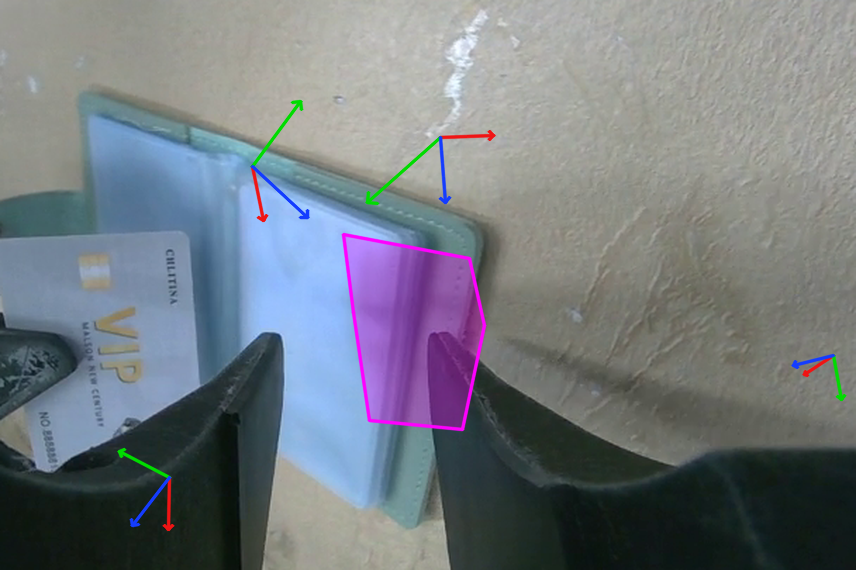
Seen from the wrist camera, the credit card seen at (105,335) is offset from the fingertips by 8 cm left.
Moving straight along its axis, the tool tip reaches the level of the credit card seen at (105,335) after 2 cm.
